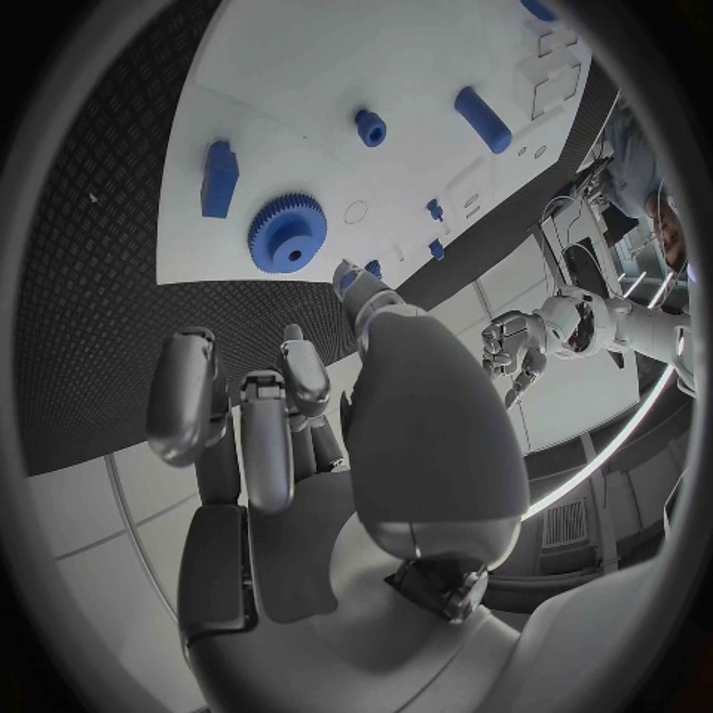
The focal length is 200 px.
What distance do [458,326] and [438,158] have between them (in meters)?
1.454

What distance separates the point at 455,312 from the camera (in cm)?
138.5

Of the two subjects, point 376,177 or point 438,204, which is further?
point 438,204

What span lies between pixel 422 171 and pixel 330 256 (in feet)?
0.372

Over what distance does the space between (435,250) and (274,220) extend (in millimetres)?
273

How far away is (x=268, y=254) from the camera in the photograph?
0.436 feet

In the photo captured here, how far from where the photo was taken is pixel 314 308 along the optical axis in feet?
1.029

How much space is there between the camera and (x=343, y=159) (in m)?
0.105

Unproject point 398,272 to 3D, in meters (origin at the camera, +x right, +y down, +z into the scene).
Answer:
(0.088, -0.121, 0.348)

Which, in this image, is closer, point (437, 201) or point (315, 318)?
point (437, 201)

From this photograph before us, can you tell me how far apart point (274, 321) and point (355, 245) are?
0.146 metres

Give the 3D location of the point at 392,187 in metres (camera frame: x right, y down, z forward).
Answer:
(0.037, -0.116, 0.148)

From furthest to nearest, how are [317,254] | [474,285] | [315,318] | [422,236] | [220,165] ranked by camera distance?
[474,285] → [315,318] → [422,236] → [317,254] → [220,165]

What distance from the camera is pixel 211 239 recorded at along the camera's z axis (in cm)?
10.9

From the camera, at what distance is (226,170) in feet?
0.194

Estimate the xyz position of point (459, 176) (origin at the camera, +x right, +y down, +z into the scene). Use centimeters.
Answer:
(11.8, -15.5, 16.4)

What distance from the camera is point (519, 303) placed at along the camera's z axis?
3.623 ft

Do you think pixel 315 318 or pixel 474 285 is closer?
pixel 315 318

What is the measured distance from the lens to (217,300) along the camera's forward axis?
169mm

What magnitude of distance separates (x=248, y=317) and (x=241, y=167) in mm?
168

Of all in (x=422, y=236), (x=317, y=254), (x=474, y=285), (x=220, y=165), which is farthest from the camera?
(x=474, y=285)

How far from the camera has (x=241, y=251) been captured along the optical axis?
13.3cm

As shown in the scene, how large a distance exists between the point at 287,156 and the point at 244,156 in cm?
2.4
